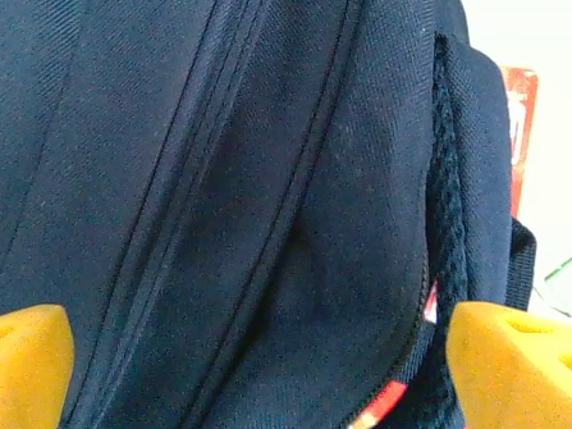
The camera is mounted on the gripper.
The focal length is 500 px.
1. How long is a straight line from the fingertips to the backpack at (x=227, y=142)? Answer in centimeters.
About 4.9 cm.
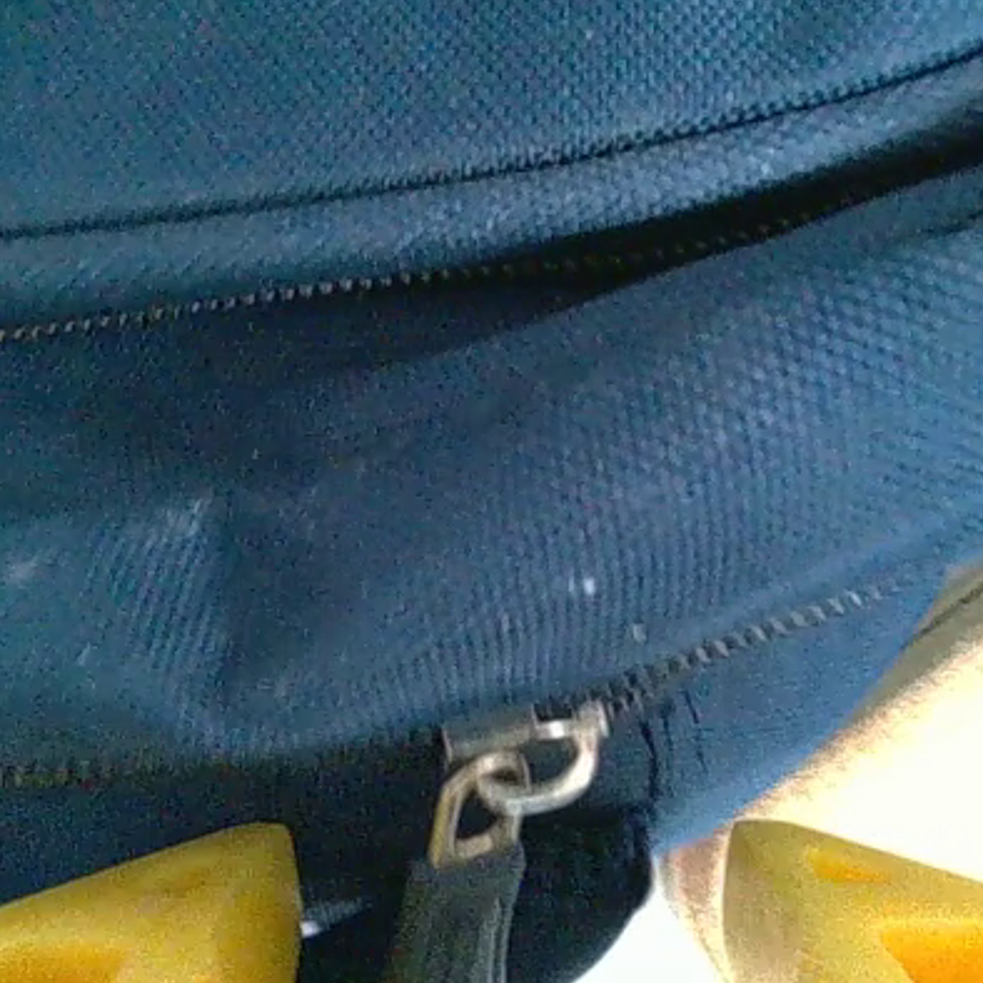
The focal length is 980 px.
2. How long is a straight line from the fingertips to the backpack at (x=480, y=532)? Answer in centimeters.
About 4.1 cm.
